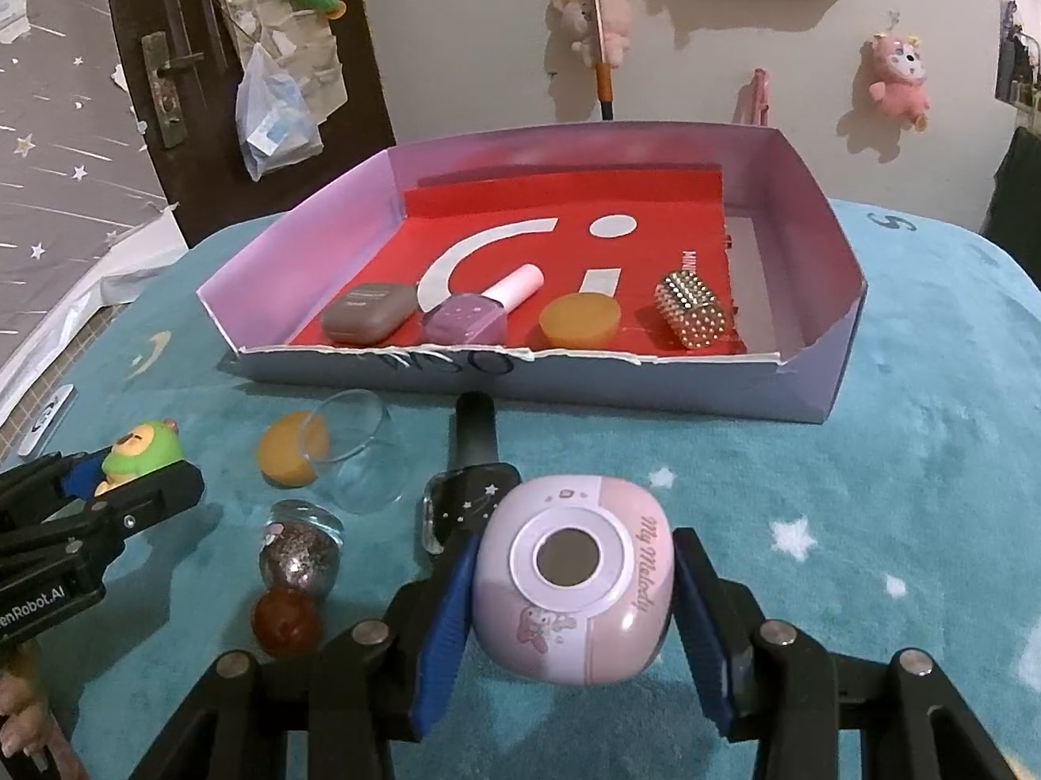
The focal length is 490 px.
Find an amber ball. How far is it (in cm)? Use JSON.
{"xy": [285, 617], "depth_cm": 12.9}
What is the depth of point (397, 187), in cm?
36.5
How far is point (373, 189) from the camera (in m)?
0.340
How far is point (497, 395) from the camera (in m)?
0.207
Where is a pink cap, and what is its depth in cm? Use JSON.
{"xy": [519, 284], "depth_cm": 25.4}
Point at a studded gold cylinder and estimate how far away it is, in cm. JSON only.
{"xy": [686, 302], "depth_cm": 20.6}
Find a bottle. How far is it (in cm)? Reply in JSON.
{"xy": [466, 316], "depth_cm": 22.5}
